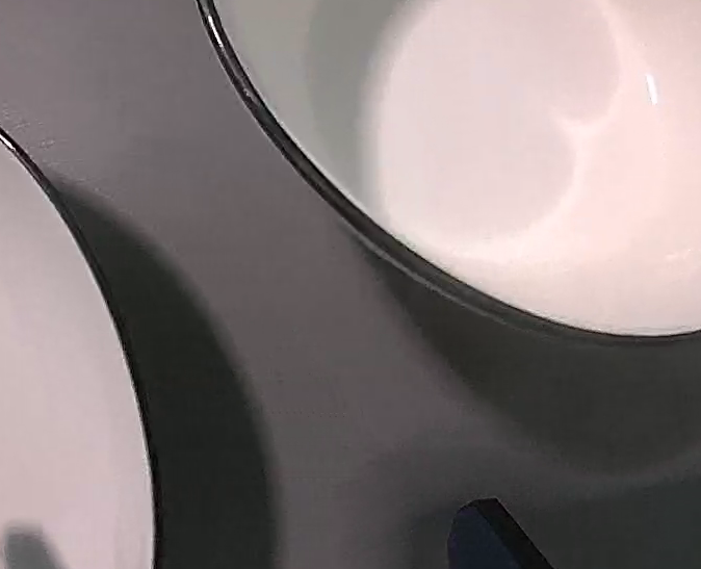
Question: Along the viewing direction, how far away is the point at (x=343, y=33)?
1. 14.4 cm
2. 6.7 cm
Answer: 1

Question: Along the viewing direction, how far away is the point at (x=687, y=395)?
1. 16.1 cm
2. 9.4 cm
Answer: 1

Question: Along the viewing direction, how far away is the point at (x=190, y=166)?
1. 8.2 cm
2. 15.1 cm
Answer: 2

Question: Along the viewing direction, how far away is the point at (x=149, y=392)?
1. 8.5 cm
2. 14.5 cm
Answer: 2

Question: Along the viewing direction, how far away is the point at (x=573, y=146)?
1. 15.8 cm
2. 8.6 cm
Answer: 1

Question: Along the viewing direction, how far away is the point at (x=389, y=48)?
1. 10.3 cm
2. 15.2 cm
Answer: 2

